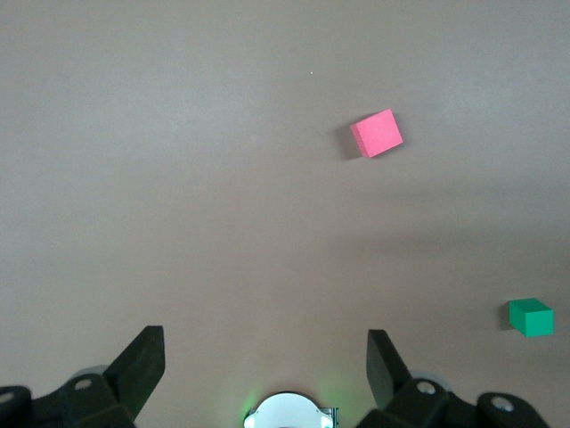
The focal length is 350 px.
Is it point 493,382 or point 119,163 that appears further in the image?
point 493,382

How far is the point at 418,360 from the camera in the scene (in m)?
0.70

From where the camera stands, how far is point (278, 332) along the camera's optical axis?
27.53 inches

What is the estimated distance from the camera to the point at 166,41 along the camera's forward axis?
59.0 centimetres

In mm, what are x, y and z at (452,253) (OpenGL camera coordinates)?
(314, -68, -654)

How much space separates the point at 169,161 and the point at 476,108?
554mm

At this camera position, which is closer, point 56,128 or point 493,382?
point 56,128

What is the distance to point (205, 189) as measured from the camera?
0.64 m

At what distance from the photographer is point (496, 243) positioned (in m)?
0.65

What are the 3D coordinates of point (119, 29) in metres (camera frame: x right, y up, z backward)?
(-0.289, 0.323, -0.588)

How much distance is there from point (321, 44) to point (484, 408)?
600mm

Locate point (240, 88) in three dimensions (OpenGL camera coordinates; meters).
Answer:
(-0.084, 0.226, -0.603)

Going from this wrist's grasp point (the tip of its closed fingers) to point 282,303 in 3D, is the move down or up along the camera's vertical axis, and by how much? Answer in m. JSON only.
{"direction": "down", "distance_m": 0.108}

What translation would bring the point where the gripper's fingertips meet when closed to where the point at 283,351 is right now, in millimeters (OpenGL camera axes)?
(2, -213, -544)

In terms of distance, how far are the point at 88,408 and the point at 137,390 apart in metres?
0.03

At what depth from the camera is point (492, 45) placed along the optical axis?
0.58 metres

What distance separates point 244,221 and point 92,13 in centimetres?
44.1

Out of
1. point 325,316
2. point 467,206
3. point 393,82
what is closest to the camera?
point 393,82

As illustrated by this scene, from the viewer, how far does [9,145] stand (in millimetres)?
636

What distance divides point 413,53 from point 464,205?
0.28m

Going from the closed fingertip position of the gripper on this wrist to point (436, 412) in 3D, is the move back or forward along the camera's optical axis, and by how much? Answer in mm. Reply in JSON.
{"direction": "back", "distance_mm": 70}

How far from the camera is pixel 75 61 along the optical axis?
60.1 centimetres

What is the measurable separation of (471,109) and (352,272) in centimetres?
36.1

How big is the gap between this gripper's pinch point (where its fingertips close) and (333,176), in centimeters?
49.5

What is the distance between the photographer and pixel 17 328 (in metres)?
0.71

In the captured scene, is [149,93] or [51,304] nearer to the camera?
[149,93]

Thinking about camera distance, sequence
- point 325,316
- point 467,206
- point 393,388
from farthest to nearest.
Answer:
point 325,316, point 467,206, point 393,388
